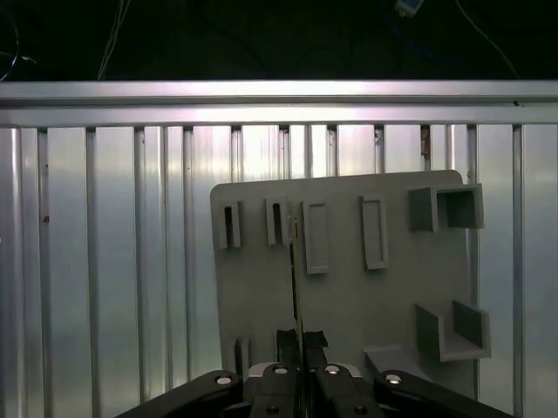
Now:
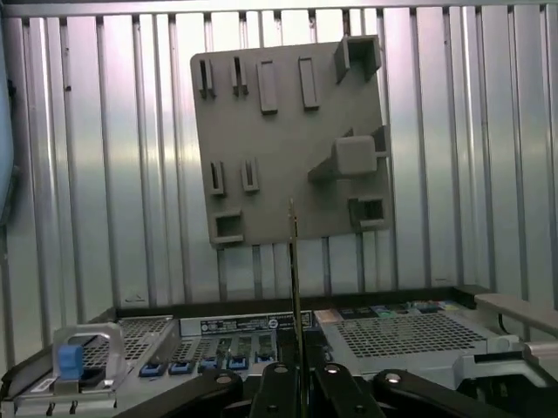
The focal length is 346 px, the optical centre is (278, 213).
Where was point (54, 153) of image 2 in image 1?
[22, 306]
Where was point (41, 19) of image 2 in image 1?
[13, 129]
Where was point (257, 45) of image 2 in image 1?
[302, 169]
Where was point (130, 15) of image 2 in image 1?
[132, 126]
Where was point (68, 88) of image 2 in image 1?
[46, 218]
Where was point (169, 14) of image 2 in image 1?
[185, 126]
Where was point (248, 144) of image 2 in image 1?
[283, 310]
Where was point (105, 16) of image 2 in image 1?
[98, 127]
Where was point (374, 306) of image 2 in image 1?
out of view
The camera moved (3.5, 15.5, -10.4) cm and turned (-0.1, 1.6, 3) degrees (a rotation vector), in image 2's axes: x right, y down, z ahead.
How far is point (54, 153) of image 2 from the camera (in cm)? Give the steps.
In image 1: (22, 306)
Lens distortion: small
Corrected for the turn = (22, 306) rotated by (0.1, -1.6, -3) degrees = (12, 321)
Shift in y = 321 − 153 = 168 px
Pixels from centre = 321 − 213 = 108 px
Depth = (focal length × move down − pixels from centre × move ahead) / shift = (346 × 15.5 − 108 × (-10.4)) / 168 = (5363 − (-1123.2)) / 168 = 6486.2 / 168 = 38.6 cm
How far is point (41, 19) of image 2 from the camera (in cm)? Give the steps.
In image 1: (13, 129)
Lens distortion: small
Corrected for the turn = (13, 129) rotated by (0.1, -1.6, -3) degrees = (-7, 141)
Shift in y = 141 − 19 = 122 px
Pixels from centre = 141 − 213 = -72 px
Depth = (focal length × move down − pixels from centre × move ahead) / shift = (346 × 15.5 − (-72) × (-10.4)) / 122 = (5363 − 748.8) / 122 = 4614.2 / 122 = 37.8 cm
